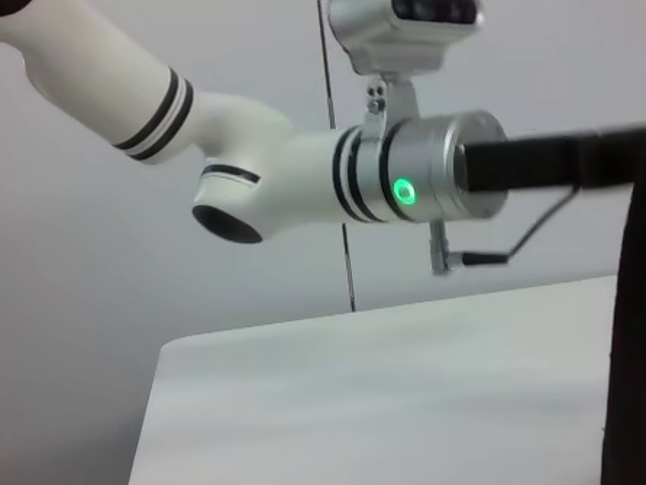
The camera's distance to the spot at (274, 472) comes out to 0.555m.
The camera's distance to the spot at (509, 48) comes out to 0.886m.
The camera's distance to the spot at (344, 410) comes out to 0.643m.
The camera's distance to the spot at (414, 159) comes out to 0.484m.
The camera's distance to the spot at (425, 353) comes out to 0.748m.
